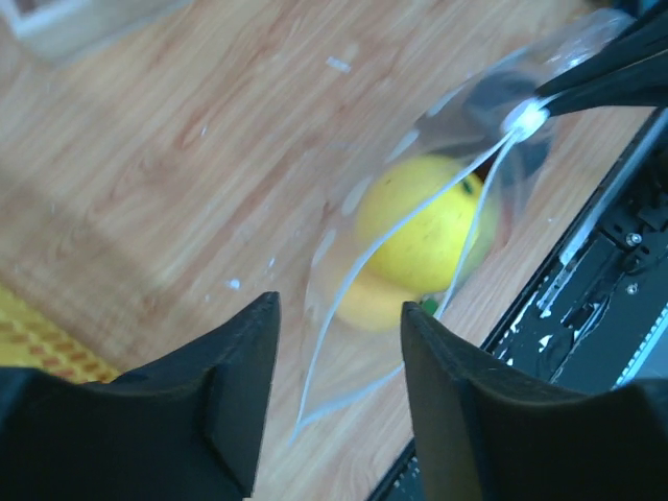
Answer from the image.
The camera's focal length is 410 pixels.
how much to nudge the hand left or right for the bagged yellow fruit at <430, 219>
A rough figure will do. 45 mm right
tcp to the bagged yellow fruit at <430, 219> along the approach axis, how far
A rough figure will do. approx. 66 mm
